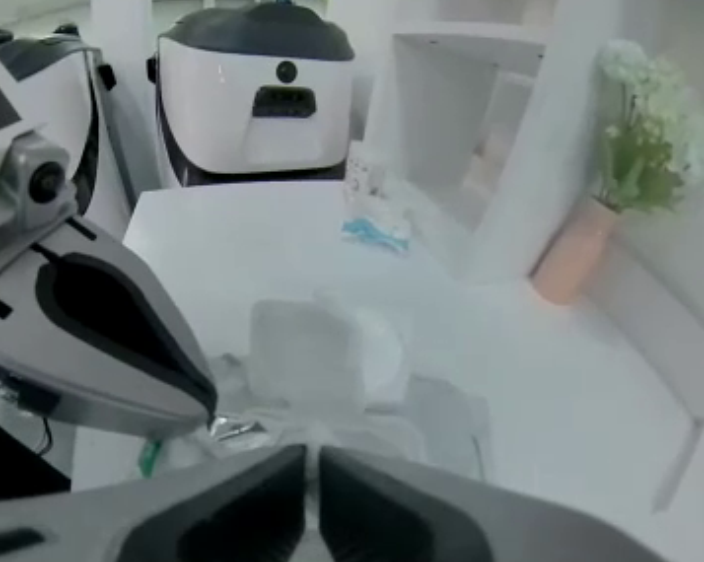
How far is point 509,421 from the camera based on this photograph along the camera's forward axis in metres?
0.202

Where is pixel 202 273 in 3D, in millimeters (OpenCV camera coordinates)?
(-149, -9, 273)

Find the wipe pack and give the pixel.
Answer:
(436,417)

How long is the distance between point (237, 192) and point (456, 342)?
358 mm

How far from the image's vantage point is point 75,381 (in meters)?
0.067

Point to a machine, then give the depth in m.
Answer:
[261,97], 0.623 m

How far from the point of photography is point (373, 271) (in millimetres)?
318

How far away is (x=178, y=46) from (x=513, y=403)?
34.96 inches

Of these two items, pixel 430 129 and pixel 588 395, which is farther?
pixel 430 129

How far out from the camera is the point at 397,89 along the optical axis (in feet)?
1.350

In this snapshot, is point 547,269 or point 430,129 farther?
point 430,129

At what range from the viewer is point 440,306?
293mm

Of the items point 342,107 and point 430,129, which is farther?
point 342,107

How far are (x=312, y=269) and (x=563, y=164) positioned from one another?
27.7cm

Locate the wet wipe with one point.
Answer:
[314,344]

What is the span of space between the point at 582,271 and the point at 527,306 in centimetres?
7.8

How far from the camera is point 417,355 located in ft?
0.785

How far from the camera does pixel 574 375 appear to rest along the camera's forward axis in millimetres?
248

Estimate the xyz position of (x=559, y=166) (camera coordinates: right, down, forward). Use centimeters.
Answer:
(20.6, -11.5, 26.1)

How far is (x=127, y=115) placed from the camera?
785 mm
